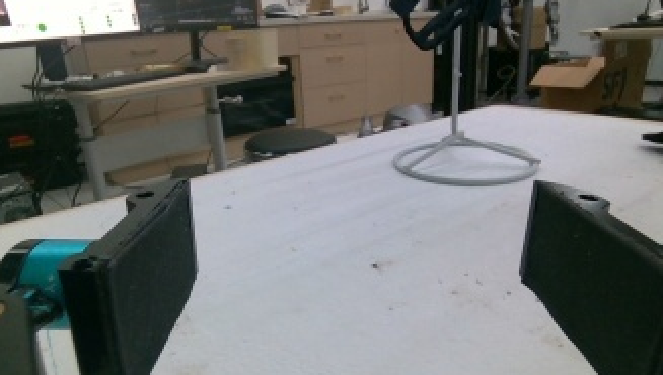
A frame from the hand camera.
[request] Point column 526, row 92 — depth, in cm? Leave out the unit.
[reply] 346.5
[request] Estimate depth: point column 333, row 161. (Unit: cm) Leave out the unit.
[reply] 48.0
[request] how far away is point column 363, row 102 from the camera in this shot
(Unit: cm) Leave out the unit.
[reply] 325.7
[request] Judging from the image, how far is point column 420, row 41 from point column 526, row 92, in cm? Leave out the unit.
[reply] 347.2
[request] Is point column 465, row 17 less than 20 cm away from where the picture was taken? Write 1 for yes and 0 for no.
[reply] 0
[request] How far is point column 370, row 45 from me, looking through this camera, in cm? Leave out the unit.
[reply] 314.7
